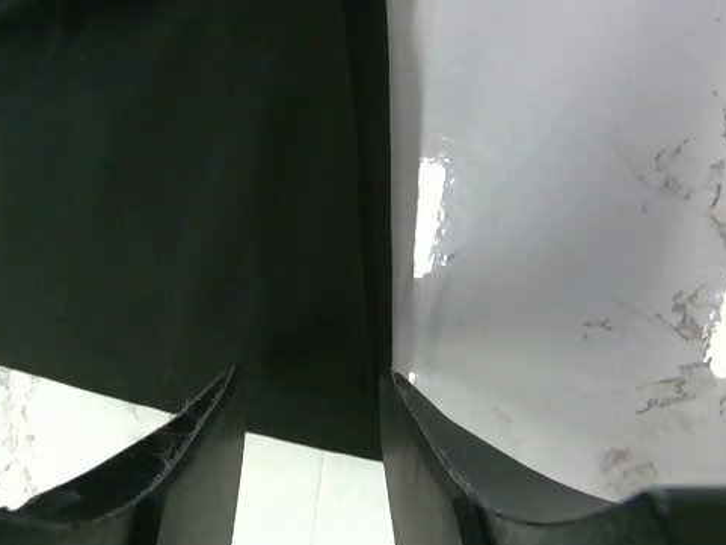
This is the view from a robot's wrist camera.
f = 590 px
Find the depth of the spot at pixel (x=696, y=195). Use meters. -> About 0.129 m from the camera.
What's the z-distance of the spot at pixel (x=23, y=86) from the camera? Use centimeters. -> About 18.5 cm.
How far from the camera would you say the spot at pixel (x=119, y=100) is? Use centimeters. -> It's roughly 17.3 cm from the lens.
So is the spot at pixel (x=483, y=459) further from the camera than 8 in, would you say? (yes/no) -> no
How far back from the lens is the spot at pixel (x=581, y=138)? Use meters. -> Its depth is about 0.136 m.
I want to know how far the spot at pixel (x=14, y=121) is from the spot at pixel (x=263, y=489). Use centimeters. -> That's roughly 14.9 cm.
